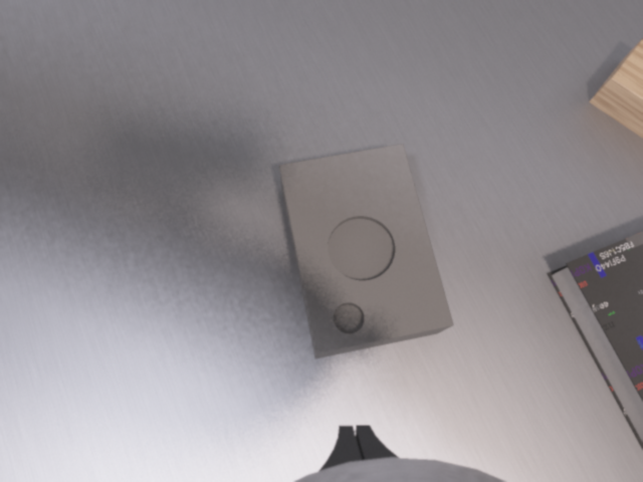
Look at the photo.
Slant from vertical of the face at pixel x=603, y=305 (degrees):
90
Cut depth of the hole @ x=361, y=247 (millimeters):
4
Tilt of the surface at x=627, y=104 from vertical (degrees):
0
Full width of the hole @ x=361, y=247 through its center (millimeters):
32
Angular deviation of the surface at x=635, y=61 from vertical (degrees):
90
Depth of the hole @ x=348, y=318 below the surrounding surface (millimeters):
6
